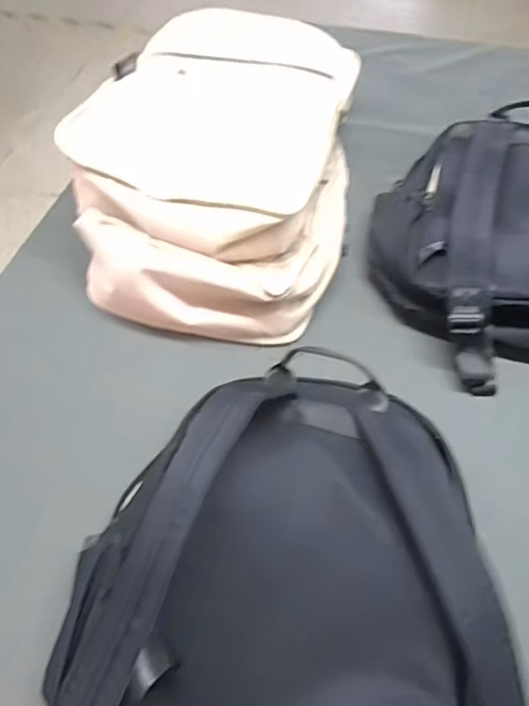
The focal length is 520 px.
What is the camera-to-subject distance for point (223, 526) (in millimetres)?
432

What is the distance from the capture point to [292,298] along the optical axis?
59.8 centimetres

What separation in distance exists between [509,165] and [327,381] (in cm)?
41.7

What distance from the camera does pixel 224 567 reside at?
1.390 feet

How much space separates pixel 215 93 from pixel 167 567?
57.1cm

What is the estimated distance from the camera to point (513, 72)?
35.48 inches

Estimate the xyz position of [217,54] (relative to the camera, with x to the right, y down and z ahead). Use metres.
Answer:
(-0.064, -0.408, 0.715)

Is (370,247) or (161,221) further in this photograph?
(370,247)

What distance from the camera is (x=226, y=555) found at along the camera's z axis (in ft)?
1.400

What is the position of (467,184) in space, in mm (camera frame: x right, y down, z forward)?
(258, -214, 667)

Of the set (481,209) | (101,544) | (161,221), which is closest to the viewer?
(101,544)

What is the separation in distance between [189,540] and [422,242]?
421 millimetres

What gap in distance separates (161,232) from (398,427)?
31.8cm

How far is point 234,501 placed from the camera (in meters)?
0.439

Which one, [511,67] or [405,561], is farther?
[511,67]

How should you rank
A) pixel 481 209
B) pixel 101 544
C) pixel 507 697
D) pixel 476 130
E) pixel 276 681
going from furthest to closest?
pixel 476 130
pixel 481 209
pixel 101 544
pixel 276 681
pixel 507 697

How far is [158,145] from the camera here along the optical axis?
59.1 centimetres

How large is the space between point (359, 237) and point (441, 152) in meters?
0.172

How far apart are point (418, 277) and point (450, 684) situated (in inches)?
15.15

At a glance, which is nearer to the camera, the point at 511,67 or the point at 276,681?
the point at 276,681

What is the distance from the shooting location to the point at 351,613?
402 millimetres

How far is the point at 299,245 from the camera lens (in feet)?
2.027

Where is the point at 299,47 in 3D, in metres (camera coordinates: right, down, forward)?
(0.048, -0.423, 0.725)
